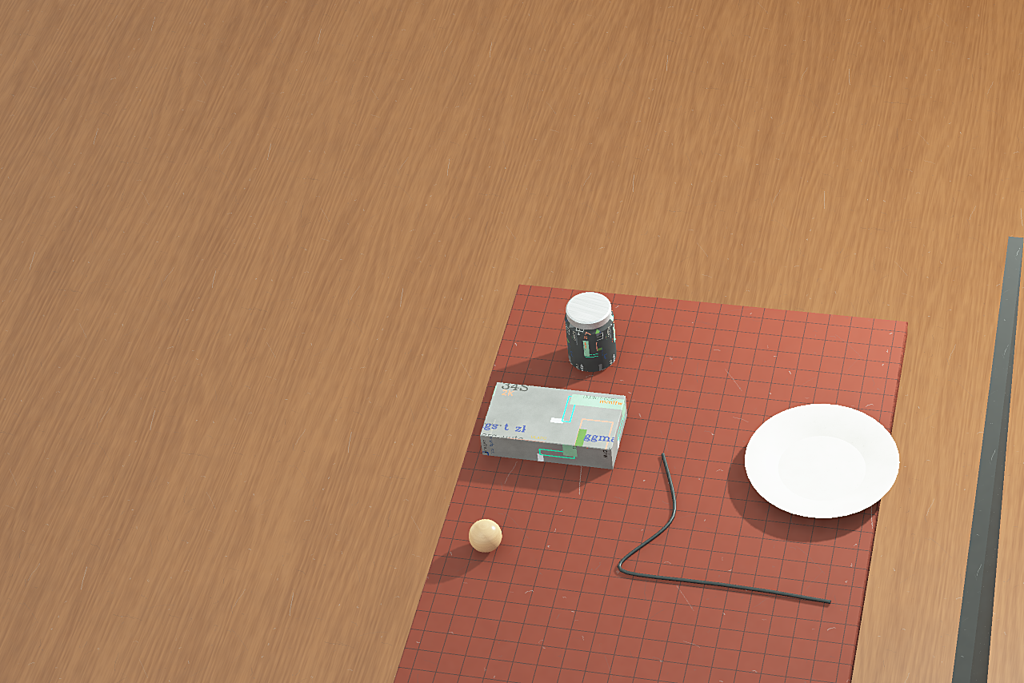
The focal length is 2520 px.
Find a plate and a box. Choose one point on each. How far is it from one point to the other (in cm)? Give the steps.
Plate: pixel (822, 461), depth ≈ 331.9 cm
Box: pixel (554, 425), depth ≈ 335.5 cm
Offset across the image ≈ 35.5 cm
Depth offset = 335.5 − 331.9 = 3.6 cm
Total distance = √(offset across the image² + depth offset²) = √(35.5² + 3.6²) = 35.7 cm
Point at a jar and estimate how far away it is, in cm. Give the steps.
Position in the image: (590, 332)
Edges: (586, 293), (594, 371)
Apparent size = √((594 − 586)² + (371 − 293)²) = 78 px
Real size ≈ 10.9 cm
Distance = focal length × real size ÷ apparent size = 2520 × 10.9 ÷ 78 = 352.2 cm
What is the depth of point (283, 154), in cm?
517.8
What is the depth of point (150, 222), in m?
5.064
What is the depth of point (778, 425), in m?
3.354
